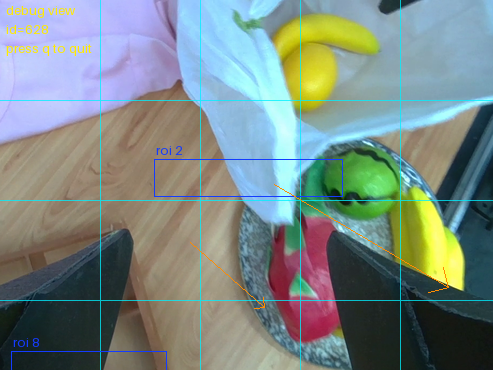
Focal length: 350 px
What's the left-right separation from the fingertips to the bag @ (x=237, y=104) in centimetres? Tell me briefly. For the bag @ (x=237, y=104): 0.4 cm to the right.
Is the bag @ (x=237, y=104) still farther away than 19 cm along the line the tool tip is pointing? No
